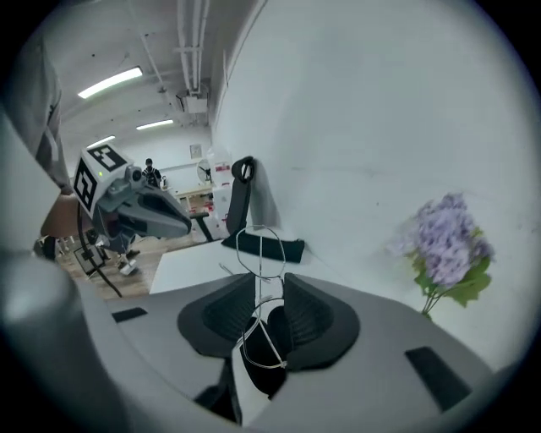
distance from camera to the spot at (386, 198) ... 212 millimetres
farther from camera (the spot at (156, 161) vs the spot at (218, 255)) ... the spot at (156, 161)
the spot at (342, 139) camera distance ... 267 millimetres
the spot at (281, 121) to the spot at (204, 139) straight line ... 5049 millimetres
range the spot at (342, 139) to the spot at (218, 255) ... 572 millimetres
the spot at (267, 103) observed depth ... 504 millimetres
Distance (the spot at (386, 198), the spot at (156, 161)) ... 5783 millimetres
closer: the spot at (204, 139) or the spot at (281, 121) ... the spot at (281, 121)
